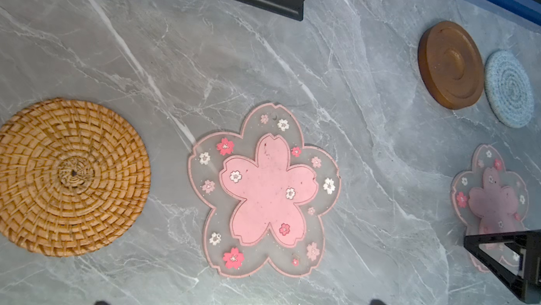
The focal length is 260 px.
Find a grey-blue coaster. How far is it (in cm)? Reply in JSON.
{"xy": [510, 93], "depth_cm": 38.1}
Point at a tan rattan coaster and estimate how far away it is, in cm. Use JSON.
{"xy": [65, 170], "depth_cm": 19.3}
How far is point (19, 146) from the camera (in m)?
0.184
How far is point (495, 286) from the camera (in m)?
0.335
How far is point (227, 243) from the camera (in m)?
0.229
